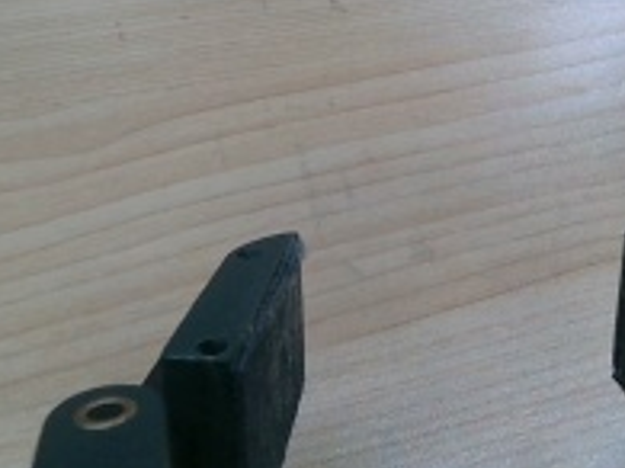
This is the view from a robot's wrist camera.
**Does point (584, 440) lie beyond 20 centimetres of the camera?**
nope

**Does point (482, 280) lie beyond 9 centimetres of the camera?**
yep

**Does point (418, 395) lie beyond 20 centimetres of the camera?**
nope

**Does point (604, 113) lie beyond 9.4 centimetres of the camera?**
yep

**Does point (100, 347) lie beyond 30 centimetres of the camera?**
nope

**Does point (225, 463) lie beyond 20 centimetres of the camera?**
nope

